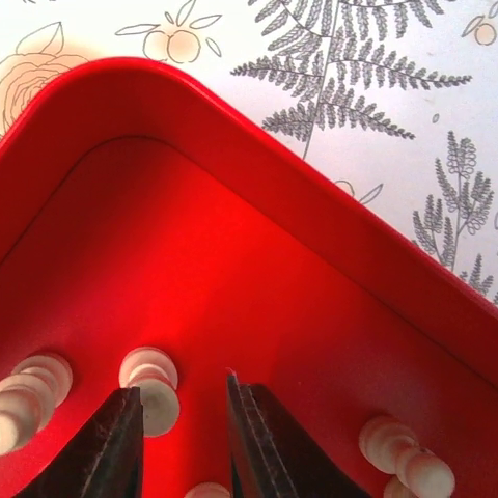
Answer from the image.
the red tray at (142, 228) left/right of gripper = left
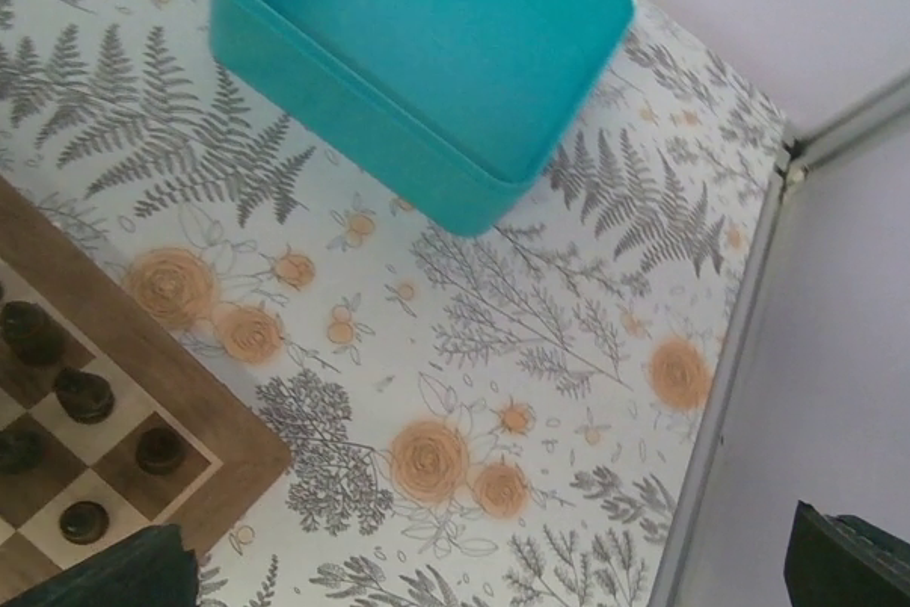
the teal box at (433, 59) left/right of gripper = left
